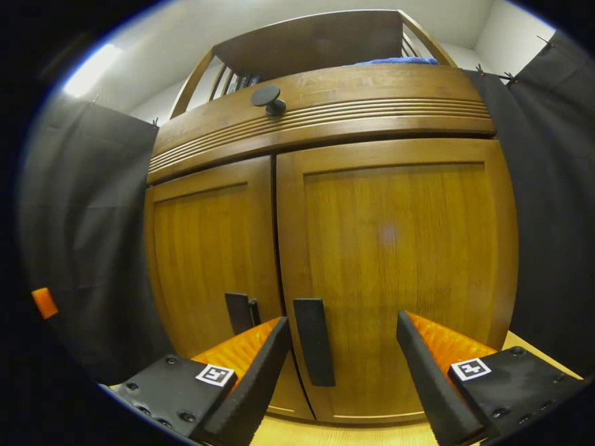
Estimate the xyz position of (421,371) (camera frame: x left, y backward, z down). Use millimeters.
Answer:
(-54, -69, 82)

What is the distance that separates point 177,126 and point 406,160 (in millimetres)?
401

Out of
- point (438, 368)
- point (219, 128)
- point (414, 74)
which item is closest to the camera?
point (438, 368)

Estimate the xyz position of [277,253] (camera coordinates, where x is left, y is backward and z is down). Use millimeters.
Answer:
(24, -251, 40)

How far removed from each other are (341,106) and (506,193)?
0.230 metres

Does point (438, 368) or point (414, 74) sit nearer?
point (438, 368)

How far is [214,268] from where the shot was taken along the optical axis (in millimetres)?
283

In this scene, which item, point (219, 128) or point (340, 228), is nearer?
point (340, 228)

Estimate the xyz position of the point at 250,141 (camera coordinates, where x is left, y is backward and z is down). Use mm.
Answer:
(66, -268, -121)

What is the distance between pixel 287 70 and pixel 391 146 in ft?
2.034

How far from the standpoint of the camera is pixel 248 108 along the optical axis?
28.4 centimetres

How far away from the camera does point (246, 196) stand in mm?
267

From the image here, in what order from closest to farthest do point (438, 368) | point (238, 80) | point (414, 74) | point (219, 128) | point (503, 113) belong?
point (438, 368) < point (503, 113) < point (414, 74) < point (219, 128) < point (238, 80)

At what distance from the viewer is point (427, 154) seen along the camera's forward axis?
7.45 inches

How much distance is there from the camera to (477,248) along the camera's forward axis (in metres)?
0.165

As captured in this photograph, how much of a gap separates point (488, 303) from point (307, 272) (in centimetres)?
21.0

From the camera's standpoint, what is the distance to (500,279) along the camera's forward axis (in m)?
0.150

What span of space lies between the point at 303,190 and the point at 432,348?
204 millimetres

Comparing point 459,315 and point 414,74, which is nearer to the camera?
point 459,315

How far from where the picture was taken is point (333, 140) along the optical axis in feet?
0.769

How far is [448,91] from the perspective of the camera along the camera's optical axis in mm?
186

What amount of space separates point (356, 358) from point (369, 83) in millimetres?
397

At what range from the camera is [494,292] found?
0.152m
